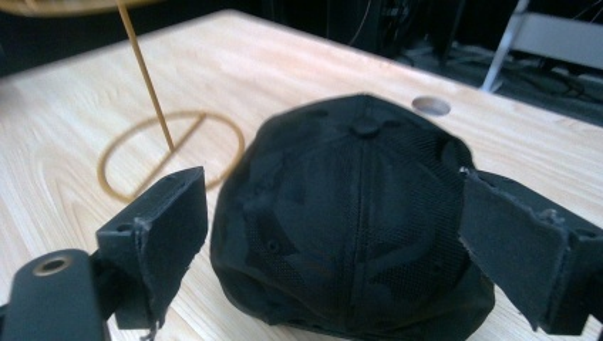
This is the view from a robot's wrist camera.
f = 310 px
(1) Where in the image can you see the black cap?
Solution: x=356, y=213
